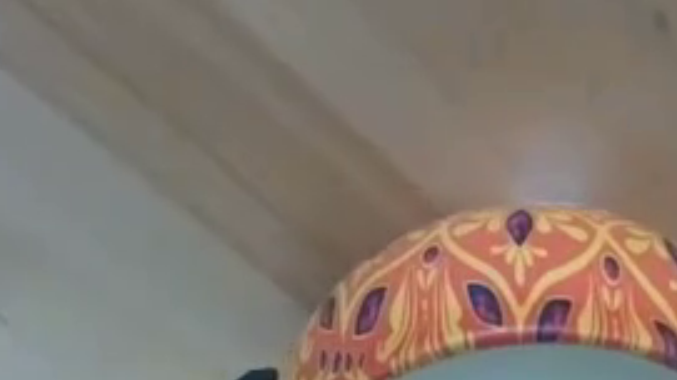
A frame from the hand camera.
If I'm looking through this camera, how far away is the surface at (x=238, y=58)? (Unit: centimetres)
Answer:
10.4 cm.
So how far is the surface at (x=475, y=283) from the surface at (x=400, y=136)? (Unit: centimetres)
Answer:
3.0 cm.
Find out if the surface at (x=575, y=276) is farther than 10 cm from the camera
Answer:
No.
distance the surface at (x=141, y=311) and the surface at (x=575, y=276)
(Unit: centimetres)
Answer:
7.1 cm.
